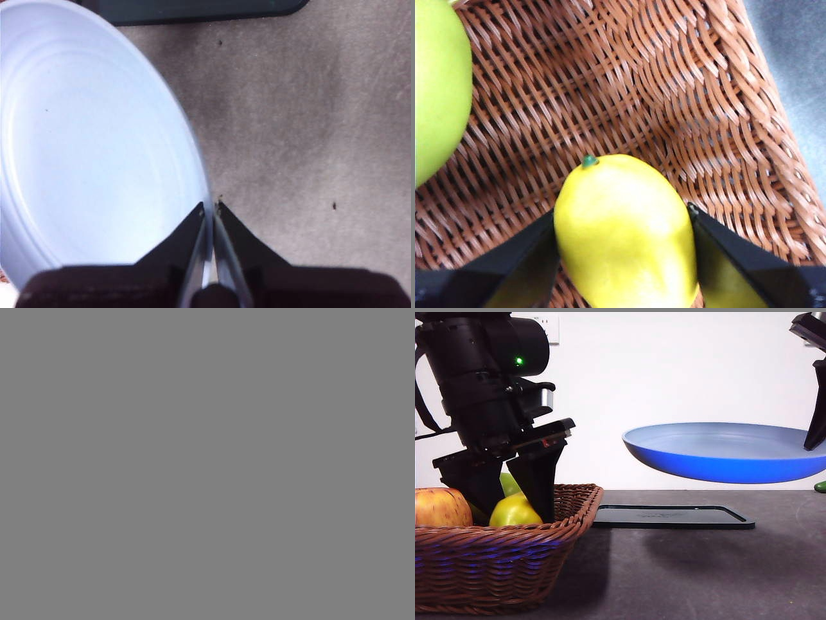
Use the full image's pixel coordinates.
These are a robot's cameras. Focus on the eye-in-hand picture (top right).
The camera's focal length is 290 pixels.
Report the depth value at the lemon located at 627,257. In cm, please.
Roughly 10 cm from the viewpoint.
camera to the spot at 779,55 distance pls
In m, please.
The depth is 0.18 m.
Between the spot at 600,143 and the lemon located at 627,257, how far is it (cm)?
7 cm or so.
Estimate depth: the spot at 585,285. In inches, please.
The spot at 585,285 sits about 4 in away.
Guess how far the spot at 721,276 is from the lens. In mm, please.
The spot at 721,276 sits about 96 mm away.
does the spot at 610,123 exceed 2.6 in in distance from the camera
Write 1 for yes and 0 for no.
1
